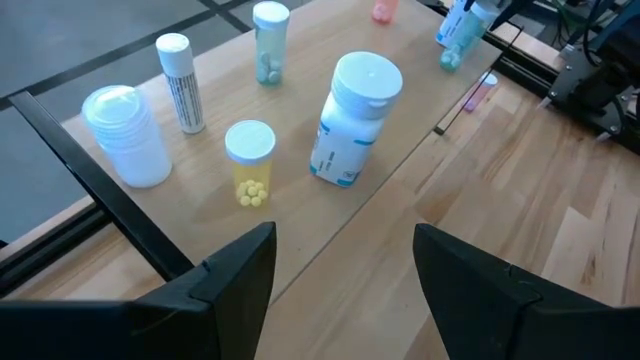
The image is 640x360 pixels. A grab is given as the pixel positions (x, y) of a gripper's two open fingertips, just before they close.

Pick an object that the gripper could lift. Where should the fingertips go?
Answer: [[210, 171], [290, 168]]

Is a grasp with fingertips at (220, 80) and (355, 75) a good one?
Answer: No

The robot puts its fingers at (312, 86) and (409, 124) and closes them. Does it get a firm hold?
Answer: Yes

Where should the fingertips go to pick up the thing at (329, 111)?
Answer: [[309, 98], [401, 130]]

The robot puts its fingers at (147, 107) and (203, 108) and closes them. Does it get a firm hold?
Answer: No

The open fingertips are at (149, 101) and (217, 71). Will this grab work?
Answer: Yes

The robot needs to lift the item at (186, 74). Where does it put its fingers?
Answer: [[143, 90], [217, 74]]

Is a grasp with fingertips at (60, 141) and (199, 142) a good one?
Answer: Yes

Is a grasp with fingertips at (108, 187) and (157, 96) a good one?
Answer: No

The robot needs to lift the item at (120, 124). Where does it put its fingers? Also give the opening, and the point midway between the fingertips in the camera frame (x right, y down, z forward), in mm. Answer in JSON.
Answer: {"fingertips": [[83, 160], [177, 125]], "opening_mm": 54, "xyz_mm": [-114, -25, 194]}

